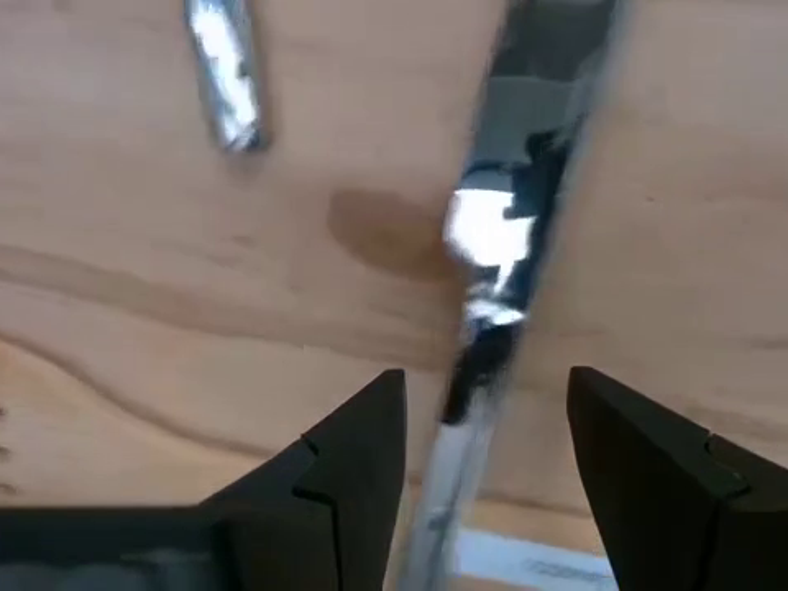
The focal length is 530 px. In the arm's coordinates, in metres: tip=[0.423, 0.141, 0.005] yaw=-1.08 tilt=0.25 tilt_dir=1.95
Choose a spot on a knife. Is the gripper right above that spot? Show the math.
Knife: pixel (494, 281)
Going straight down, the gripper lands at: (497, 383)
Error right in the picture ~ -0.001 m
Error up in the picture ~ 0.022 m
Picture right, in the arm's axes = (cos(yaw), sin(yaw)) = (cos(-1.08), sin(-1.08)) = (0.471, -0.882)
Picture up, in the arm's axes = (-sin(yaw), cos(yaw)) = (0.882, 0.471)
Move = error right * picture right + error up * picture up = -0.001 * (0.471, -0.882) + 0.022 * (0.882, 0.471) = (0.019, 0.011) m
New position = tip + move = (0.423, 0.141) + (0.019, 0.011) = (0.442, 0.152) m
Length of the move = sqrt(0.019**2 + 0.011**2) = 0.022 m
Lined up (within 0.02 m)? 0.022 >= 0.02, so no
